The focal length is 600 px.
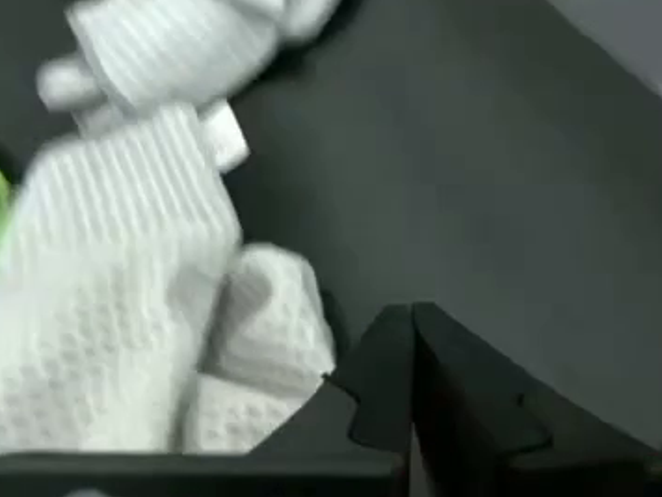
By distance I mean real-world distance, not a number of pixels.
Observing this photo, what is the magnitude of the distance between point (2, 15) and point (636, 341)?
421mm

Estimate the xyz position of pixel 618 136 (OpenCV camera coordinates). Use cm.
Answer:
(12.0, -4.7, 24.6)

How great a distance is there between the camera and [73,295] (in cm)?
22.9

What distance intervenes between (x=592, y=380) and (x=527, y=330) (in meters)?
0.03

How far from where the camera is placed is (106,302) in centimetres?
22.8

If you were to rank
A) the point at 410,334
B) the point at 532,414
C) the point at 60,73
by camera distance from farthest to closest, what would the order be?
the point at 60,73 → the point at 410,334 → the point at 532,414

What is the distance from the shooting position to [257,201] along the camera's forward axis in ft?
0.93

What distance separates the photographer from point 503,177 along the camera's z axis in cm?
25.4

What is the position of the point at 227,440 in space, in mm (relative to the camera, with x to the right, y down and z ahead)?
(-34, 64, 205)

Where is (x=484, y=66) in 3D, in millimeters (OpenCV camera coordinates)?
(72, -86, 278)

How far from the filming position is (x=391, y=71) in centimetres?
29.2

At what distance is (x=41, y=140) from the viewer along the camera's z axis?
34.1 cm

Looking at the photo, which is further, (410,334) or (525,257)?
(525,257)

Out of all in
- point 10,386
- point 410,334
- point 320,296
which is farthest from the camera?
point 320,296

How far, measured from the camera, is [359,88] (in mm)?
293

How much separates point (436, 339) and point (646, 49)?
0.23m

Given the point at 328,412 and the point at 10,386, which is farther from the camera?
the point at 10,386

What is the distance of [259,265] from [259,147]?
72 mm

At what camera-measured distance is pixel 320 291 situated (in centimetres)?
25.8

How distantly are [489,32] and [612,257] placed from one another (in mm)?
125

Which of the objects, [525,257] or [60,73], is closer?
[525,257]

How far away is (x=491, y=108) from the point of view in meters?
0.27

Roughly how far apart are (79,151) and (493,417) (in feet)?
0.90
